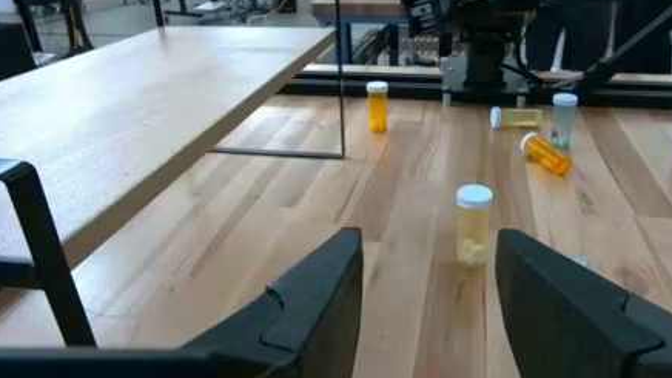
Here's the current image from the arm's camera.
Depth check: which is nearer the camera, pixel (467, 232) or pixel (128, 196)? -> Pixel (128, 196)
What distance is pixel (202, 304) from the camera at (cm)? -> Around 36.9 centimeters
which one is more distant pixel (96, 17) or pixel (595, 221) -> Pixel (96, 17)
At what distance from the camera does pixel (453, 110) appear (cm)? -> Around 68.3 centimeters
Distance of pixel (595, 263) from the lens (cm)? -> Around 37.1 centimeters
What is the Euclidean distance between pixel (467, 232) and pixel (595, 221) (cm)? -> Around 13.7 centimeters
